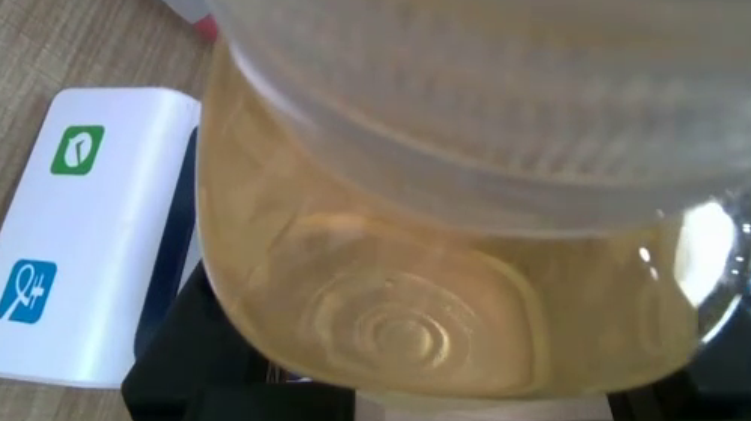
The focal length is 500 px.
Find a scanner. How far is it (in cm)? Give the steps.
Location: (79, 248)
Opposite edges: (45, 382), (159, 87)
Span in pixels = √((159 - 45)² + (382 - 87)²) = 316 px
True span ≈ 9.1 cm
Depth = focal length × true span / span in pixels = 500 × 9.1 / 316 = 14.4 cm
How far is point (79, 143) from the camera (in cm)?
15.8
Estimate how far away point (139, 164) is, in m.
0.152
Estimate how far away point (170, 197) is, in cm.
15.3
